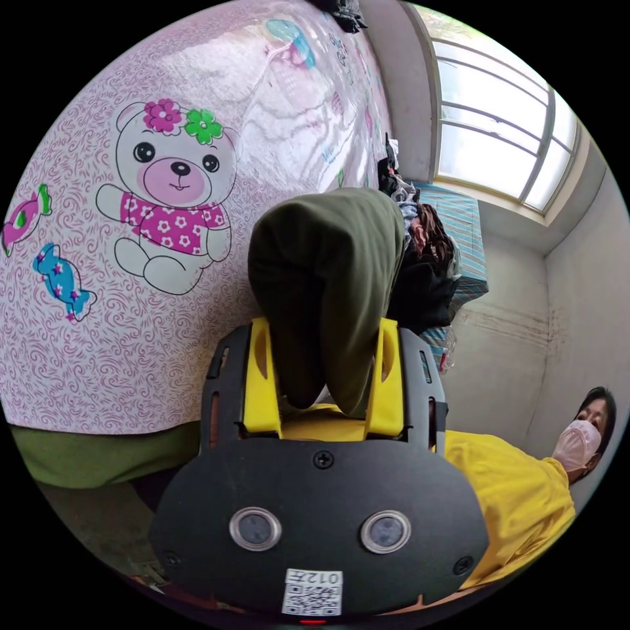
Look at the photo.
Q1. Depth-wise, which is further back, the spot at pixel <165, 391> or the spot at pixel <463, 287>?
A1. the spot at pixel <463, 287>

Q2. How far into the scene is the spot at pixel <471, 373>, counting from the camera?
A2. I'd estimate 1.901m.

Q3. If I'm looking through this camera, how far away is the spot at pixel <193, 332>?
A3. Maybe 0.139m.

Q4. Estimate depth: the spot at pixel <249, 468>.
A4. That's 0.043m.

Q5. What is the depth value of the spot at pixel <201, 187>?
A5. The depth is 0.108m.

